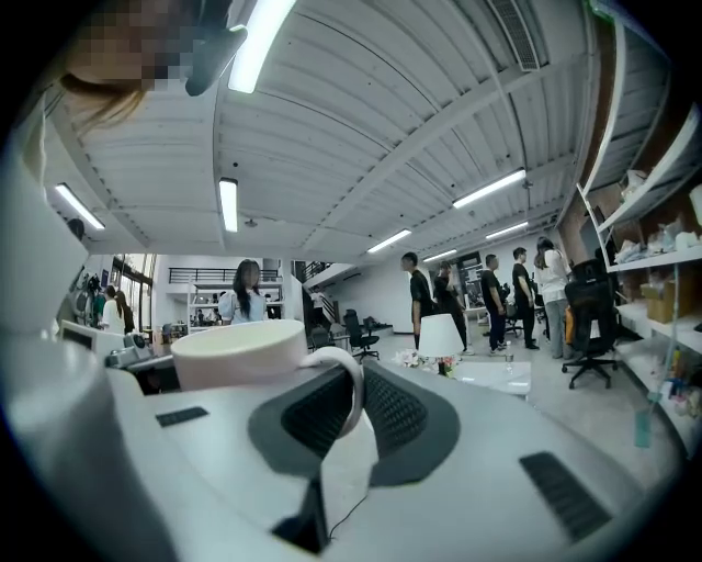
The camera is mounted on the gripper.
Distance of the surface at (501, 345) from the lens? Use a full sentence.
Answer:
The picture puts the surface at (501, 345) at a depth of 7.5 ft.
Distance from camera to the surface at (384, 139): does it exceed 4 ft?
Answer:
yes
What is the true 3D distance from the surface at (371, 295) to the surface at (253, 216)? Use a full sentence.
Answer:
The actual distance between the surface at (371, 295) and the surface at (253, 216) is close to 16.2 ft.
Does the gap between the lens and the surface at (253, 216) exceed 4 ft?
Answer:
yes
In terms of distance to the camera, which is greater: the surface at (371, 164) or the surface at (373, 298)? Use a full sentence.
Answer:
Given the surface at (371, 164) and the surface at (373, 298), the farther one from the lens is the surface at (373, 298).
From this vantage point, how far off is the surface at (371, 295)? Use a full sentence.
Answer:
Relative to the camera, the surface at (371, 295) sits at a depth of 21.5 ft.
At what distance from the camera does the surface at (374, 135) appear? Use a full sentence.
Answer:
Seen from the camera, the surface at (374, 135) lies at a depth of 5.1 ft.
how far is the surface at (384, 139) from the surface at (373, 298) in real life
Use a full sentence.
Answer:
The vector from the surface at (373, 298) to the surface at (384, 139) has a length of 17.9 ft.
